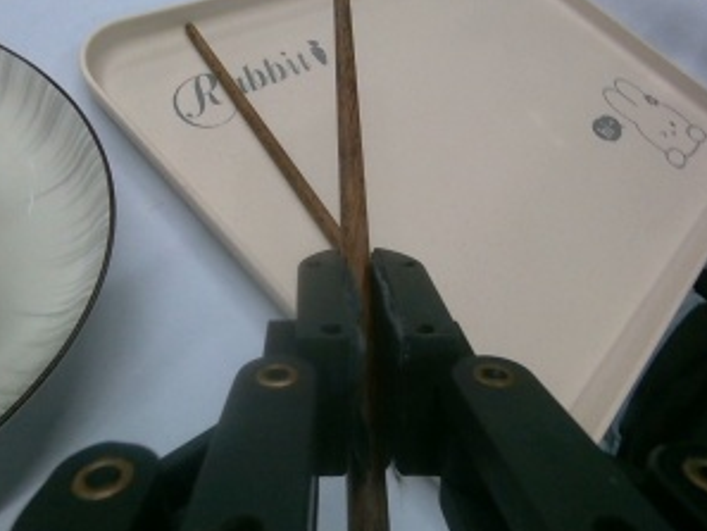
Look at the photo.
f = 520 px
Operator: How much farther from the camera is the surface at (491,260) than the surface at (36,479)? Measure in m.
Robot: 0.106
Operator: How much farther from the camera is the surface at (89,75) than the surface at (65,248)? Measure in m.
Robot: 0.044
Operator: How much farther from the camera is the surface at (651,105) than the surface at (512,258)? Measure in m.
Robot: 0.127
